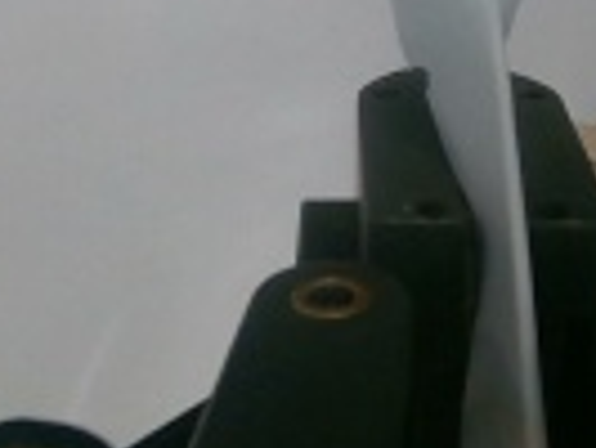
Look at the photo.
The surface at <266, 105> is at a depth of twenty-four centimetres.
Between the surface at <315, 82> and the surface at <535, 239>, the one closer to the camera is the surface at <535, 239>.
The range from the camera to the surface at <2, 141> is twenty-three centimetres.
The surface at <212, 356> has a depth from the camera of twenty-two centimetres.
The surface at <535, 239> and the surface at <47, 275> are sixteen centimetres apart.
